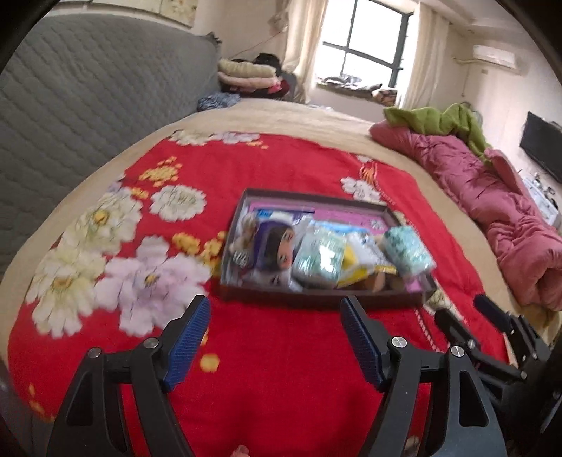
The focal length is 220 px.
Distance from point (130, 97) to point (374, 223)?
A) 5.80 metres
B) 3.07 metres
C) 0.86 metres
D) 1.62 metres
C) 0.86 metres

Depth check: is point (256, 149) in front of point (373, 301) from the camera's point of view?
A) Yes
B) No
B) No

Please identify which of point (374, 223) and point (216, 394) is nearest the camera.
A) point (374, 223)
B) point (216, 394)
B) point (216, 394)

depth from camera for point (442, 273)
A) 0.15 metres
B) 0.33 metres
B) 0.33 metres

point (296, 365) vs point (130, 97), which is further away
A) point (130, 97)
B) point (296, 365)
A) point (130, 97)

